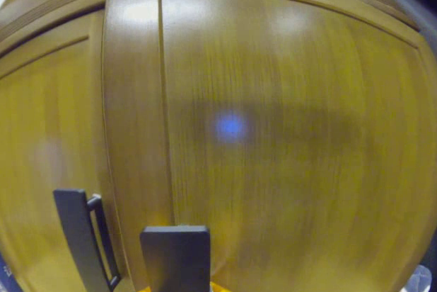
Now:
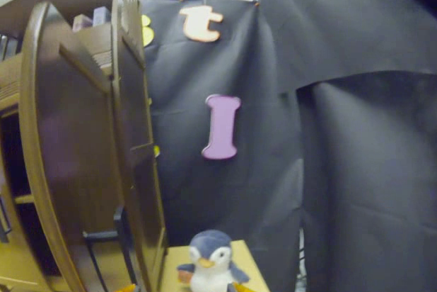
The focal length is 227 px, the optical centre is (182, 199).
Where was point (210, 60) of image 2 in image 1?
hidden
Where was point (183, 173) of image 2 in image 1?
hidden
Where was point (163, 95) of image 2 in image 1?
hidden
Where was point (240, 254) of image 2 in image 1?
hidden
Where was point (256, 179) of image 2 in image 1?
hidden
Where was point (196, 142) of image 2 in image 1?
hidden
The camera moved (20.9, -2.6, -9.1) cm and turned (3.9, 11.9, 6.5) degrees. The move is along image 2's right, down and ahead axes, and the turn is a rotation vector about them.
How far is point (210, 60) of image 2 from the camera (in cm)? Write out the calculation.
In image 1: hidden, so can't triangulate
Estimated depth ≈ 87.9 cm
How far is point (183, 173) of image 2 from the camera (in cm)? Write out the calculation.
In image 1: hidden, so can't triangulate
Estimated depth ≈ 100.3 cm
